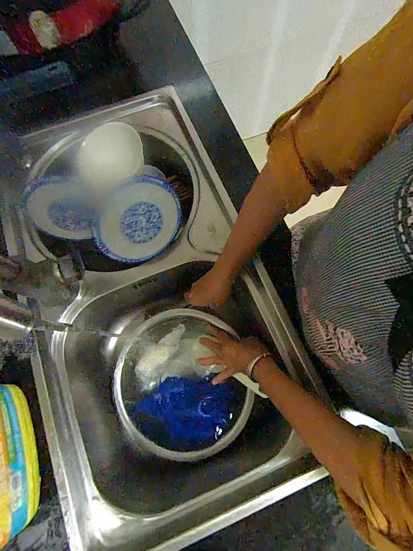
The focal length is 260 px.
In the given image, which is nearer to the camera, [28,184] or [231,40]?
[231,40]

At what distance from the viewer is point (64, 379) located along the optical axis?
1.359 feet

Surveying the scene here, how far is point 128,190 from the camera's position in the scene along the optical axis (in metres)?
0.525

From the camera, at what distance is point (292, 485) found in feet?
1.141

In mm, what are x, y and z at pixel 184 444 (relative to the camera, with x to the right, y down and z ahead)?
(-40, 304, 464)

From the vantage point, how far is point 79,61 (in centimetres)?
49.4

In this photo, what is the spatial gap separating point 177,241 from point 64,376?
0.959 feet

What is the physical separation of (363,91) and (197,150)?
0.310 meters

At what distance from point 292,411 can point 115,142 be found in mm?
591

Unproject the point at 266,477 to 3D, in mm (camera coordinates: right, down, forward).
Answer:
(84, 283, 362)

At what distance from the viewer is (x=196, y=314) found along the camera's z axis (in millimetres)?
508

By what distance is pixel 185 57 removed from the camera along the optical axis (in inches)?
19.66

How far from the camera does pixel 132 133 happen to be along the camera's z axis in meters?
0.535

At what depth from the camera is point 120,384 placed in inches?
19.41

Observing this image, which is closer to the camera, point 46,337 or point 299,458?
point 299,458

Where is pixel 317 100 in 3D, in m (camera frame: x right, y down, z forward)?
(0.108, -0.170, 0.250)

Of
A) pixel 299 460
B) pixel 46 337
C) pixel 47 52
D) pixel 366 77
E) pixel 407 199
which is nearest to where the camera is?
pixel 407 199

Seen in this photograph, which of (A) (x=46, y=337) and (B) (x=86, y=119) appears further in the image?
(B) (x=86, y=119)

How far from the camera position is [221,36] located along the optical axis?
16.36 inches

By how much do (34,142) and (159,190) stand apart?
287 mm

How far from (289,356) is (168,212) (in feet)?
1.084

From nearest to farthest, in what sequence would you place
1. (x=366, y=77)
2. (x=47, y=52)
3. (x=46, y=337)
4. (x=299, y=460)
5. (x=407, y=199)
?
1. (x=407, y=199)
2. (x=366, y=77)
3. (x=299, y=460)
4. (x=46, y=337)
5. (x=47, y=52)

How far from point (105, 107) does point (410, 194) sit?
58.8cm
